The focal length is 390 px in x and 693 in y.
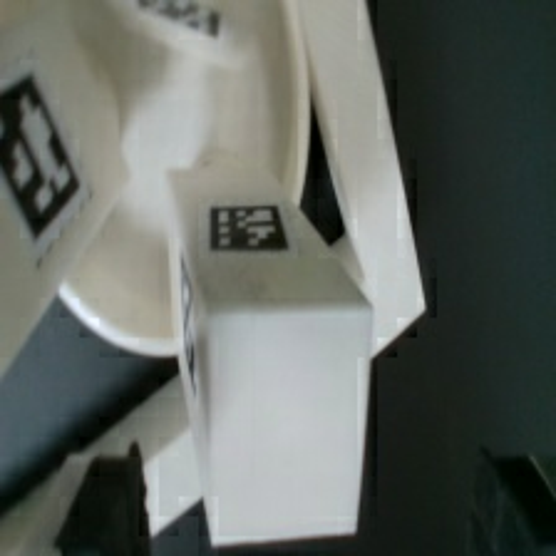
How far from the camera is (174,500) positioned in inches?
6.45

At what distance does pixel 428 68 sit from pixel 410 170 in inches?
0.99

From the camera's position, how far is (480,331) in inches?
7.95

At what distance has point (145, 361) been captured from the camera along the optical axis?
0.596 feet

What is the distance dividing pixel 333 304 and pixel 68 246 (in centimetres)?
6.8

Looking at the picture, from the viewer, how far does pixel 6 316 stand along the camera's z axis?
0.08 metres

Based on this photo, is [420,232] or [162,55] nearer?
[162,55]

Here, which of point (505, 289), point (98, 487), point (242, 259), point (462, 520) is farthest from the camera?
point (462, 520)

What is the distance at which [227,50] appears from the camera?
14.5 cm

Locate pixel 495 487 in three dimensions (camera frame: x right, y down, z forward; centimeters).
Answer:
(4.1, 2.3, 7.5)

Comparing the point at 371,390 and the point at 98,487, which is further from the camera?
the point at 371,390

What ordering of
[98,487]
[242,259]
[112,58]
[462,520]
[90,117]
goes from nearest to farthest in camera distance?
[98,487]
[242,259]
[90,117]
[112,58]
[462,520]

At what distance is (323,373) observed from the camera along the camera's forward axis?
0.08 meters

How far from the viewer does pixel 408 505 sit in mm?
223

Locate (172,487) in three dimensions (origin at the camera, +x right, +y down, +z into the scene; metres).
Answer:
(-0.045, 0.050, 0.163)

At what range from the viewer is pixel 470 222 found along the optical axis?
18.6 cm

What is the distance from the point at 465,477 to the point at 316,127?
0.481 ft

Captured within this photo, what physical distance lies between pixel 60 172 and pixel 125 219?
0.05 metres

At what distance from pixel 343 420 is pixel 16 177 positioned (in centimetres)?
8.1

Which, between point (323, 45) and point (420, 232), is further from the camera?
point (420, 232)

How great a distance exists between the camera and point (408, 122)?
0.17 meters

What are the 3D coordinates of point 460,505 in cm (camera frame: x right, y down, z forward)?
(10.4, 7.6, 22.8)
